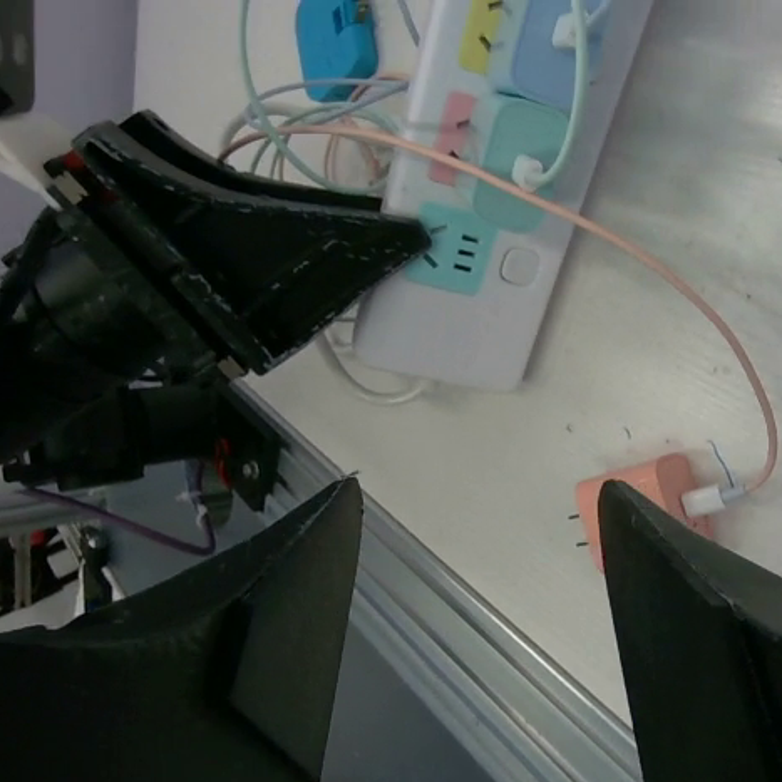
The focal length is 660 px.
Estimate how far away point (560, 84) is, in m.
0.234
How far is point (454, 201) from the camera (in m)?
0.258
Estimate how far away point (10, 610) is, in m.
1.367
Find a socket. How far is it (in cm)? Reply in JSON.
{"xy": [456, 263], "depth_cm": 27.1}
